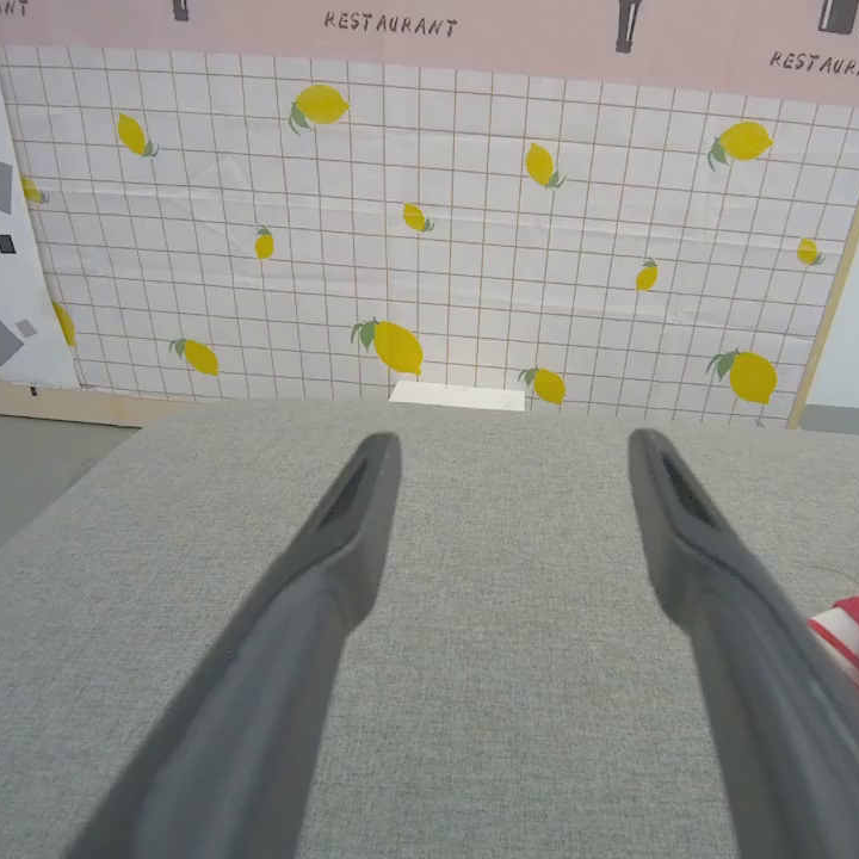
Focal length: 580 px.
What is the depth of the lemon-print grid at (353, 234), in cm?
90.0
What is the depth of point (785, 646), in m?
0.065
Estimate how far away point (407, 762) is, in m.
0.209
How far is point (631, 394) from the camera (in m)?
0.994
